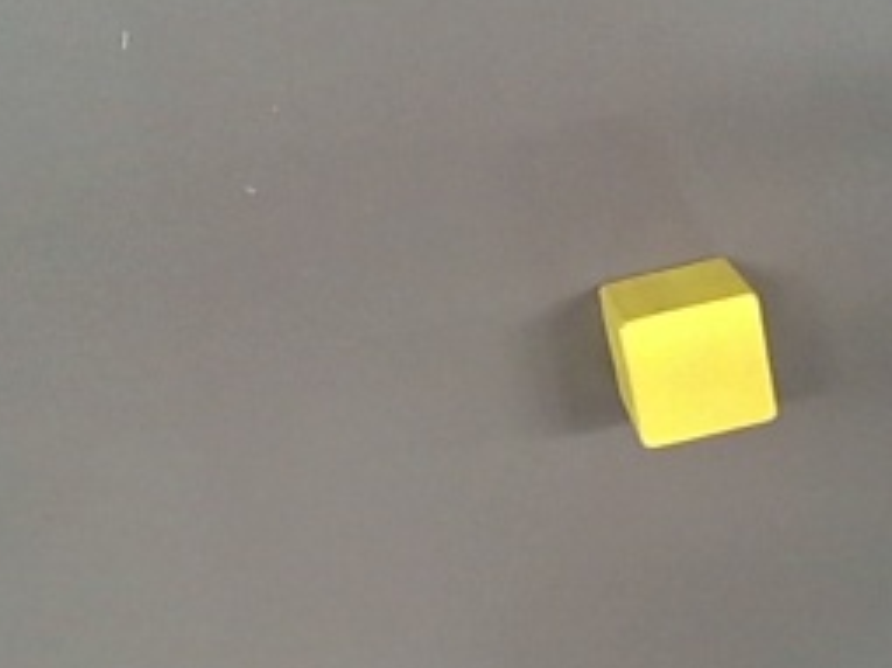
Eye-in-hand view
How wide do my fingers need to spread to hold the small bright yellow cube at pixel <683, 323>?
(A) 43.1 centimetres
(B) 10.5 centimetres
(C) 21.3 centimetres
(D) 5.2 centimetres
D
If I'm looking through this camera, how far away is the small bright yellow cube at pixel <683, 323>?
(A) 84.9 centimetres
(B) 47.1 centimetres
B
